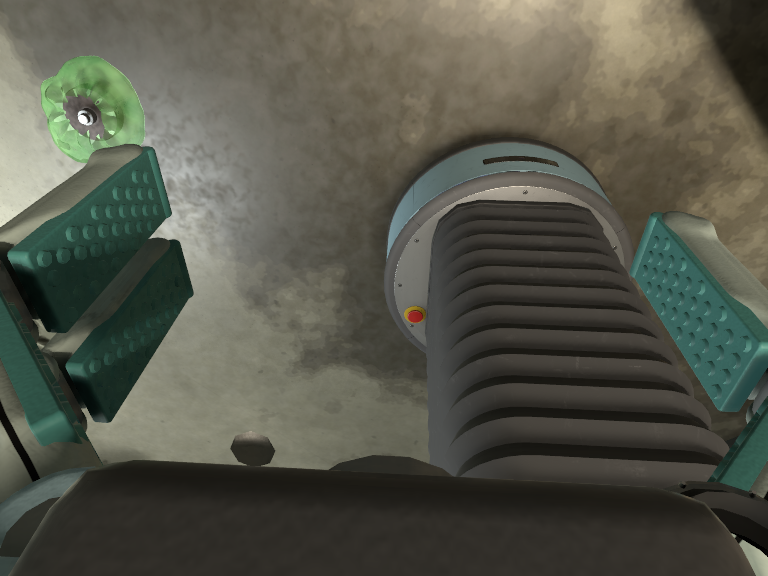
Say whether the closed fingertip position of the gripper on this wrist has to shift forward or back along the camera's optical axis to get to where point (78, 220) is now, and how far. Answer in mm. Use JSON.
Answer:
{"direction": "back", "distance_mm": 37}

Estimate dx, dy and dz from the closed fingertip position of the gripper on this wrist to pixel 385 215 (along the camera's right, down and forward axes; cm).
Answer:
(-0.2, -16.1, 108.7)

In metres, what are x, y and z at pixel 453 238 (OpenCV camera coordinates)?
(0.119, -0.085, 0.865)

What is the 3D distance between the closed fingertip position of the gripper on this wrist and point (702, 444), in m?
0.525

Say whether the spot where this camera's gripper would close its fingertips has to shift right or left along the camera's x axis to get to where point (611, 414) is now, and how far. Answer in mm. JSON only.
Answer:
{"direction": "right", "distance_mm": 237}

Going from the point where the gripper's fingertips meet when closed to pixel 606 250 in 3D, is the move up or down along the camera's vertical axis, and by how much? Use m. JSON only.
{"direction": "up", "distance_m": 0.046}

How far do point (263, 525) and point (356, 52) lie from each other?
109.3cm

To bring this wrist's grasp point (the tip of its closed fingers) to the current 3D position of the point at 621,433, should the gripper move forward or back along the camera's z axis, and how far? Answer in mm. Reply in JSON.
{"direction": "forward", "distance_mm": 382}

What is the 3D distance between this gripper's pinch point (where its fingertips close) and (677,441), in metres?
0.507

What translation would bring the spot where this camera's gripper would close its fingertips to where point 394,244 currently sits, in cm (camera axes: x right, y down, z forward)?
(1.5, -7.1, 85.9)

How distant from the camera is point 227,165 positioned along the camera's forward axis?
1.163 metres

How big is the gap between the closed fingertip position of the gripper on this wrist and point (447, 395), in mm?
527

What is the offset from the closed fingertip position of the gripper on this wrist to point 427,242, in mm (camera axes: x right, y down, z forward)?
(79, -74, 843)

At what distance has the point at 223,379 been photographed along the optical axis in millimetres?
1603

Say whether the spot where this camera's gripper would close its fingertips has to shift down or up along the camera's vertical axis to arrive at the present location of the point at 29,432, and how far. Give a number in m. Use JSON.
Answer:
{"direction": "down", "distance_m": 0.030}

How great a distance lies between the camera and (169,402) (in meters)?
1.686

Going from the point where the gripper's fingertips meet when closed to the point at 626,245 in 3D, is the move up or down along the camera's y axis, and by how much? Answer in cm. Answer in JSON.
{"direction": "up", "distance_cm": 6.6}

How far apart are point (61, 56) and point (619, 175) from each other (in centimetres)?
121.5

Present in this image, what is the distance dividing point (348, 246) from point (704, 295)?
3.906 feet

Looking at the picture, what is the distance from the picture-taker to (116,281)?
0.119 meters
